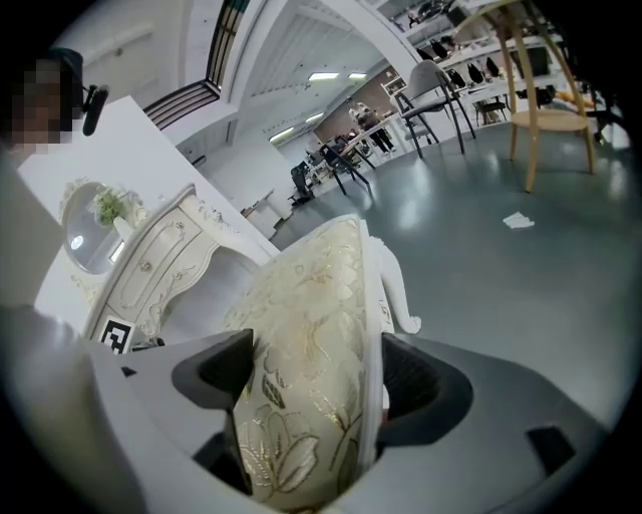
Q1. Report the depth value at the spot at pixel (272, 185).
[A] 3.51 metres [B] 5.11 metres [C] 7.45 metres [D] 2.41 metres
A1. [A]

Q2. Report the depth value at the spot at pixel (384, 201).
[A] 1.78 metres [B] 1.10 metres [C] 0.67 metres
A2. [B]

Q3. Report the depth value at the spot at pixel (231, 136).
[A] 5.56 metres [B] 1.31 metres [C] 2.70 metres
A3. [C]

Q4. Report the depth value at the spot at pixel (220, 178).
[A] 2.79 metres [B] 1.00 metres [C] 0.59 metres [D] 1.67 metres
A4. [A]

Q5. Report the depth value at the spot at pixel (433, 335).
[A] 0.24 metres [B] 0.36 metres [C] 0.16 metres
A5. [B]

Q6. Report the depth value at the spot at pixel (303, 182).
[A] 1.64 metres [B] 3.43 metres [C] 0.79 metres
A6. [B]

